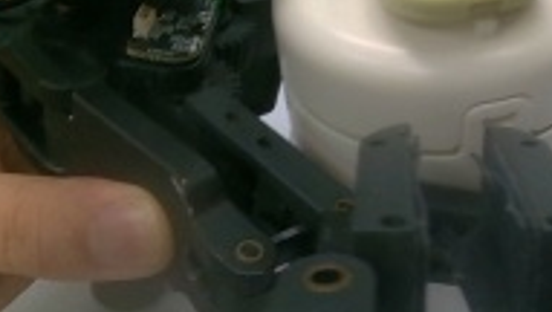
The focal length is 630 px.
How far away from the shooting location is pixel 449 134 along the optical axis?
0.390 feet

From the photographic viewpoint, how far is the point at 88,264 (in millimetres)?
122

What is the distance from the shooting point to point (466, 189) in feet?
0.371

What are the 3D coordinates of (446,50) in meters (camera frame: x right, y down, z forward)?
(0.033, -0.021, 0.118)

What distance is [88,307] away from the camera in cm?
23.4

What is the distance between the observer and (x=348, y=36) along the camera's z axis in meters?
0.126

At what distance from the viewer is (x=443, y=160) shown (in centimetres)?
11.3

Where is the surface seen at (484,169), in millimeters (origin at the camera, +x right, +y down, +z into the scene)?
(33, 2, 97)

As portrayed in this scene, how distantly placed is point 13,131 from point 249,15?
0.064 metres

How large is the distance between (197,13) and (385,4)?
47mm

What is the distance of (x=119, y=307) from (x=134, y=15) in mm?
125

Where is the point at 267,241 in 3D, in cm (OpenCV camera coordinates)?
(-0.1, 1.5, 11.1)

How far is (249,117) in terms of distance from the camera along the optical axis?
134 mm

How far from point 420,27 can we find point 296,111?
3.8 cm

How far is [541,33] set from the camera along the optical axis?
11.7 cm

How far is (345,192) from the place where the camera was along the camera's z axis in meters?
0.121

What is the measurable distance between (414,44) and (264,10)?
2.60 inches

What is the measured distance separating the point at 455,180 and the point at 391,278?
4.7cm
